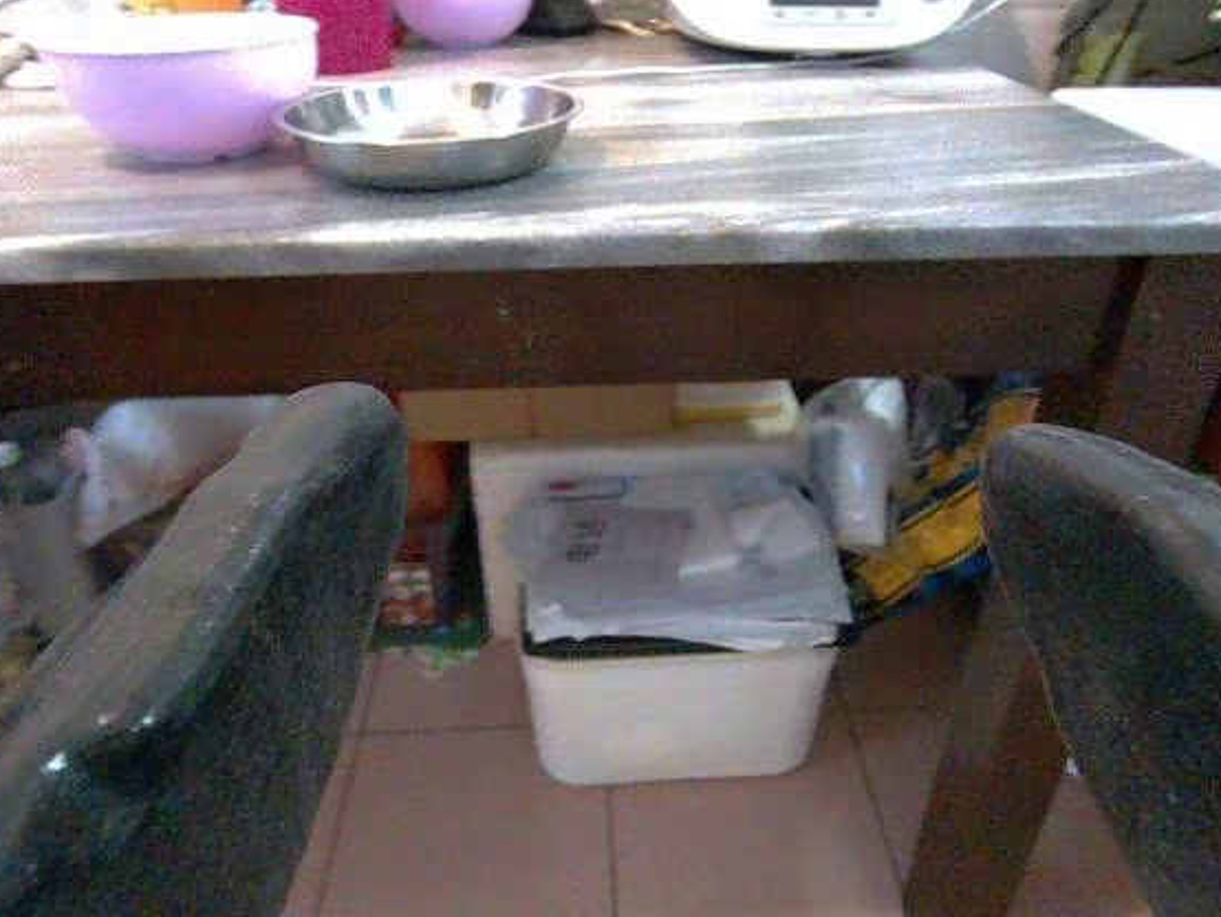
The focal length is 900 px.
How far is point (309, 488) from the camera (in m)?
0.075
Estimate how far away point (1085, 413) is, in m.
0.507
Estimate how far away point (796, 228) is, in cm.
40.1
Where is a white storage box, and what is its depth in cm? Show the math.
Location: (649, 717)
Edges: (532, 716), (818, 716)
Apparent span = 818 - 532 = 286 px
Actual span ≈ 28.7 cm
Distance from the camera = focal length · actual span / apparent span = 900 · 28.7 / 286 = 90.3 cm
